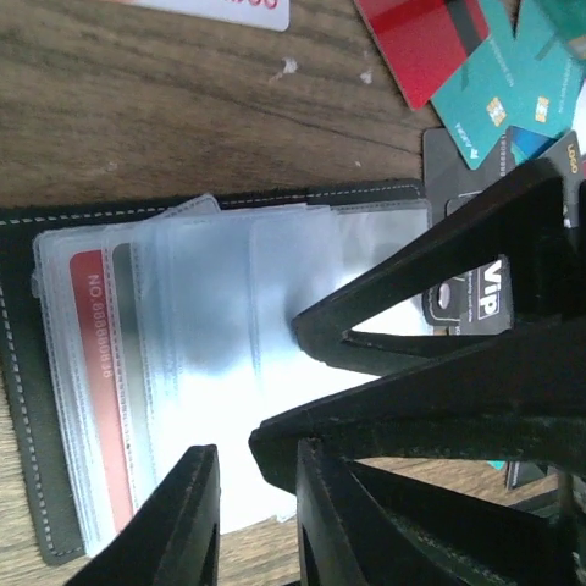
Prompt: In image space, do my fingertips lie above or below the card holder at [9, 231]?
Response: below

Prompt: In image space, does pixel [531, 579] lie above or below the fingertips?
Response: below

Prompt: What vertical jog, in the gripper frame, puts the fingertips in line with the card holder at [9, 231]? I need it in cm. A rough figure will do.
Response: up 4

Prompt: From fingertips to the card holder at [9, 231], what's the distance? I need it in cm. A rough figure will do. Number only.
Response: 9

